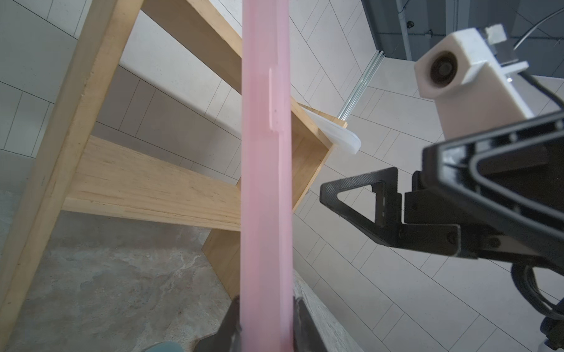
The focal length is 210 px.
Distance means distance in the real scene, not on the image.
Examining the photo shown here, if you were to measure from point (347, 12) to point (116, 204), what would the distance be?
0.886 m

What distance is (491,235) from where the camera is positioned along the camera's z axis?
0.474ft

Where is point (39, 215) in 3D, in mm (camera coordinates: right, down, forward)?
(-218, 33, 173)

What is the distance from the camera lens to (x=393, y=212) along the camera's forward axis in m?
0.200

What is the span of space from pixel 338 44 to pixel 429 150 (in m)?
0.860

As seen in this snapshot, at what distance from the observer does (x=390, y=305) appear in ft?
2.337

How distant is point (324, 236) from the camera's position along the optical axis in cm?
90.7

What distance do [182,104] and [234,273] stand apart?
1.429ft

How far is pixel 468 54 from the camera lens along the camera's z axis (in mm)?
149

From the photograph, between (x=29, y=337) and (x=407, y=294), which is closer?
(x=29, y=337)

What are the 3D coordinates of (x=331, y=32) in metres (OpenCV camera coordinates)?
(0.169, -0.466, 0.767)

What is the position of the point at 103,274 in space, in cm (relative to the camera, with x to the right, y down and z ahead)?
(-32.7, 16.8, 35.4)

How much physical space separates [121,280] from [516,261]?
1.699ft

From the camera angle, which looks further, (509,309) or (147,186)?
(509,309)

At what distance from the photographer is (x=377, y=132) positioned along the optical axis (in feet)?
2.939

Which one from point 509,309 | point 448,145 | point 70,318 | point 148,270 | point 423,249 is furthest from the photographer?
point 509,309

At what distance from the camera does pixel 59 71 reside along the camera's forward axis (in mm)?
393

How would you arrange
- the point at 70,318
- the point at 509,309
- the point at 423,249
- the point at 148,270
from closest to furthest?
the point at 423,249 < the point at 70,318 < the point at 148,270 < the point at 509,309

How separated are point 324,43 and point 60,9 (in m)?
0.693

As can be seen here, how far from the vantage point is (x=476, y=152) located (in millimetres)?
88

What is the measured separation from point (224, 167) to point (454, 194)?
2.267ft

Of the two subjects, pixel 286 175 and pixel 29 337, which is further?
pixel 29 337

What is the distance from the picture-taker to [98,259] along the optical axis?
0.374 metres
